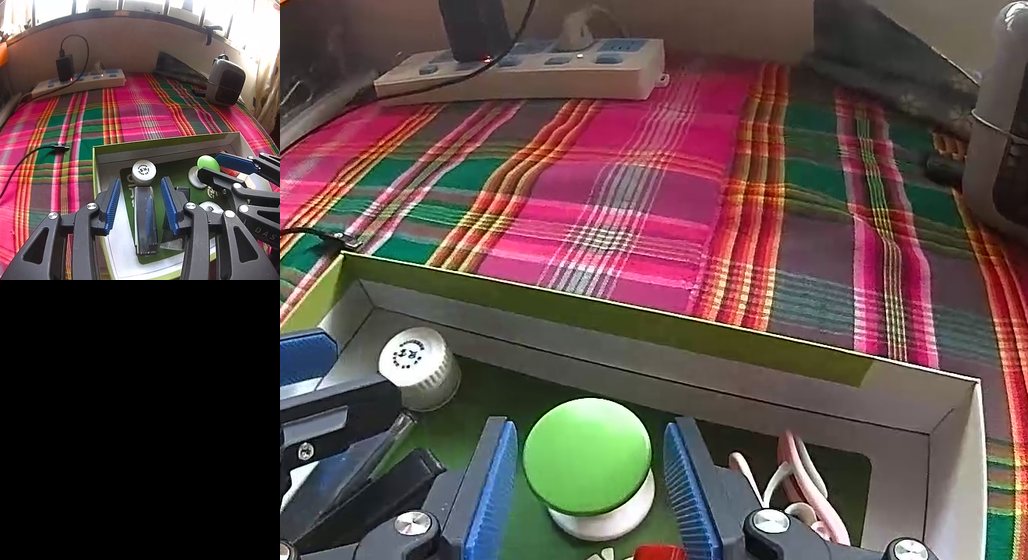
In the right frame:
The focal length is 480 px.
which of the shallow lime-edged box near (629, 326) and the green-topped white knob near (590, 458) does the camera see from farther away
Reply in plain English.
Answer: the shallow lime-edged box
how wide would u say the green-topped white knob near (590, 458) is
Reply in plain English.
Answer: I'd put it at 1.2 inches.
